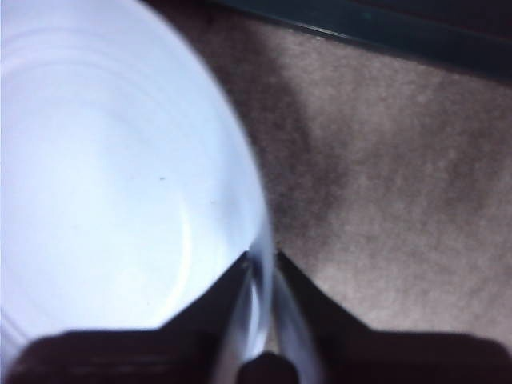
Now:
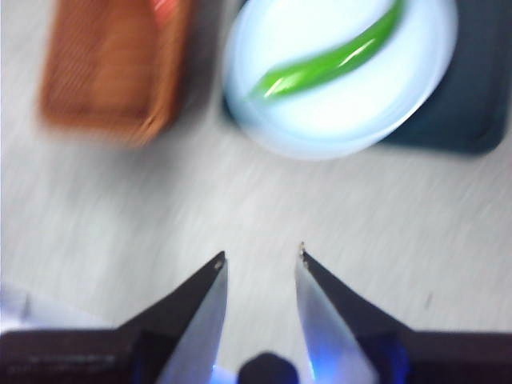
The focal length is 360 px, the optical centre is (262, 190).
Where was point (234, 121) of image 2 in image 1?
out of view
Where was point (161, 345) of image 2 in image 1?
on the gripper
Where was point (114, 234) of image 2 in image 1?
out of view
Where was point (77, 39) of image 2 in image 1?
out of view
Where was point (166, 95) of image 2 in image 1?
out of view
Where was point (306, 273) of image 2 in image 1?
on the gripper
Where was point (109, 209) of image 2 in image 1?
out of view
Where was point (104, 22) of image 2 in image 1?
out of view
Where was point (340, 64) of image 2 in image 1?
out of view
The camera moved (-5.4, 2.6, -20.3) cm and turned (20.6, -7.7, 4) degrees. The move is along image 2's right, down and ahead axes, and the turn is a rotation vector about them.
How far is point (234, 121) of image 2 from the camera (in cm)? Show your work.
Same point in image 1: out of view, so can't triangulate
Estimated depth: about 39.1 cm
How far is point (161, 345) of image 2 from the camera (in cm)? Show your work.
Same point in image 1: it moves with the camera, so can't triangulate
Estimated depth: about 6.7 cm
